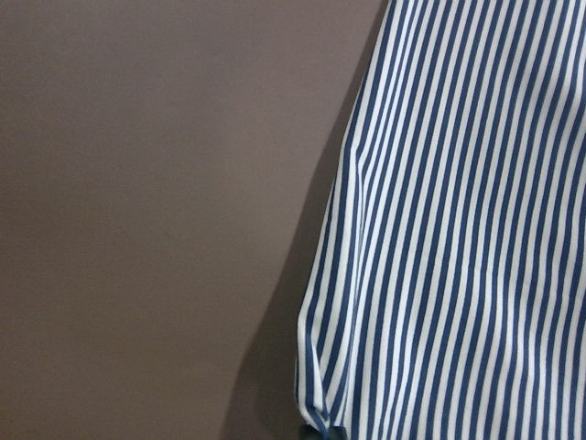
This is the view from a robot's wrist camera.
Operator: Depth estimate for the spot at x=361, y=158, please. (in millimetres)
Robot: 208 millimeters.
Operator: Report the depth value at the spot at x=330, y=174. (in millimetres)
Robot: 211 millimeters.
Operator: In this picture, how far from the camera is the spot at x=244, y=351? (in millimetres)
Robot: 200 millimeters.
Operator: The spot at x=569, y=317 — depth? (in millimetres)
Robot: 209 millimeters.
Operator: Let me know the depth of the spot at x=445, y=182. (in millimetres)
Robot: 212 millimeters.
